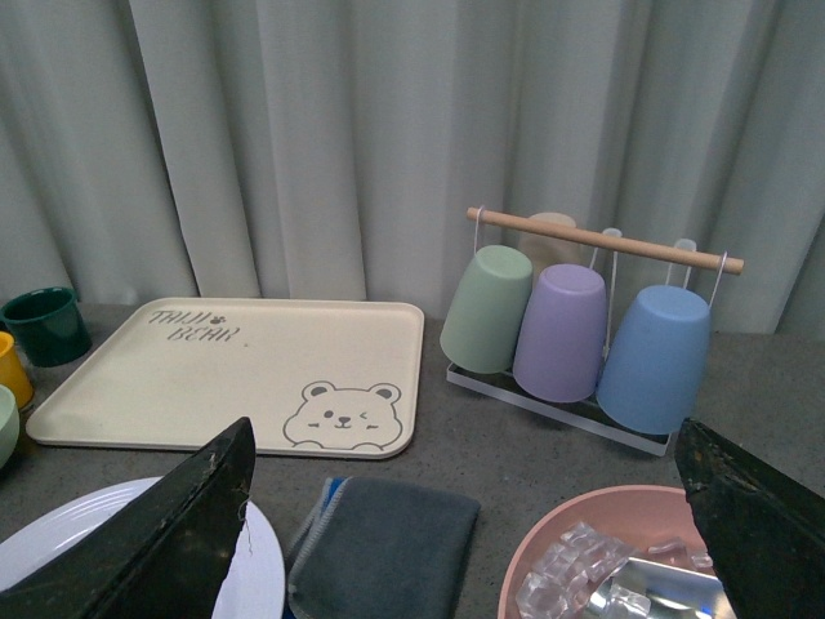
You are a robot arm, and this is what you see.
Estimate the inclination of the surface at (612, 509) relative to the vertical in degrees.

about 12 deg

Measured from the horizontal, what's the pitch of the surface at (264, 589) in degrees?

about 22 deg

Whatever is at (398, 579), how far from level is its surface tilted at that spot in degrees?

about 3 deg

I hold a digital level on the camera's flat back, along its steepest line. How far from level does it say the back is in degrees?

about 60 deg

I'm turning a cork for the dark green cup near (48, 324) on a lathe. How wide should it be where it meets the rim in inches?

about 2.7 inches

